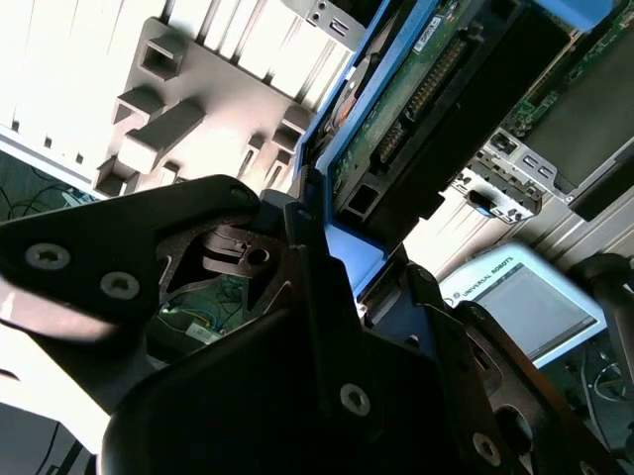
Operator: i need the depth for the point at (248, 423)
Robot: 6.2 centimeters.
Operator: Range to the point at (429, 105)?
Robot: 11.2 centimeters.
Operator: I need to know: is the point at (22, 204) over 90 centimeters from the camera? Answer yes or no.
Robot: Yes.
Operator: depth of the point at (598, 348) relative to the point at (451, 397), how much more
Robot: 150.5 centimeters.
Operator: Looking at this photo, what's the depth of the point at (162, 259)?
Robot: 9.1 centimeters.
